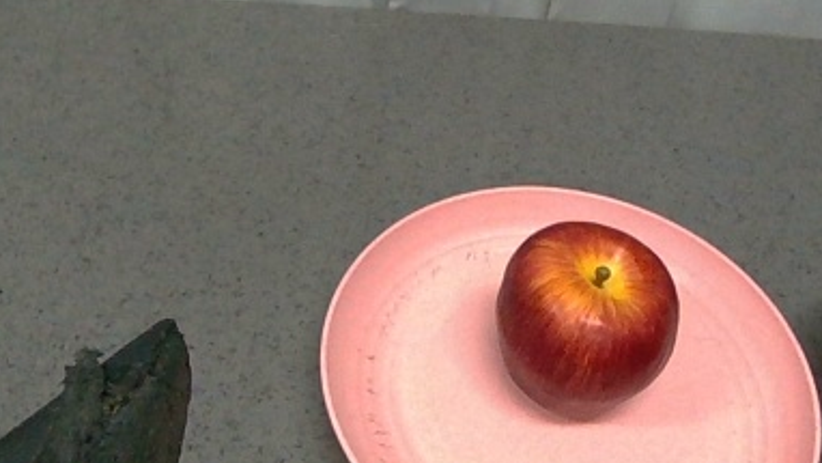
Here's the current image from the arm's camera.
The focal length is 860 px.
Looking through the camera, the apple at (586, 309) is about 35 centimetres away.
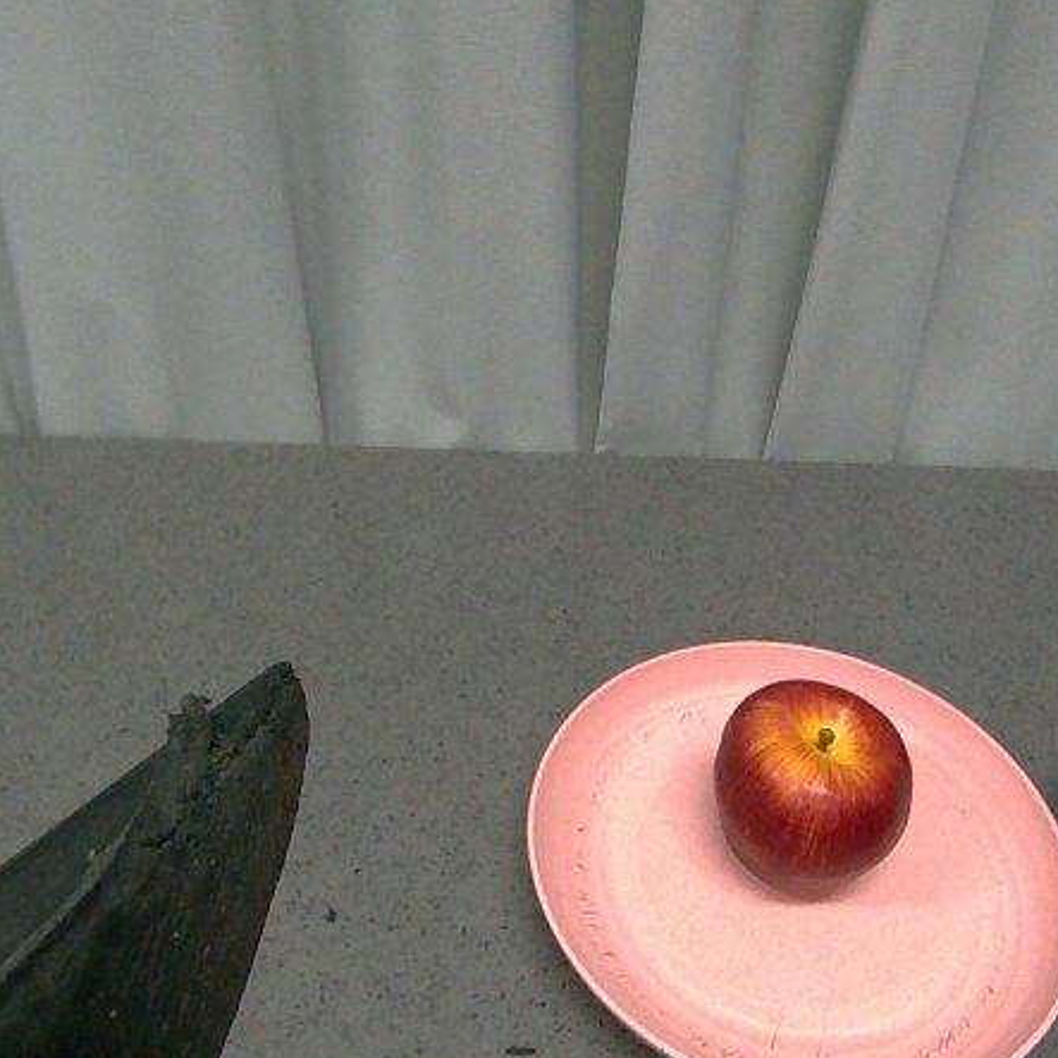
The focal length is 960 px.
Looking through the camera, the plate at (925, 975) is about 37 centimetres away.
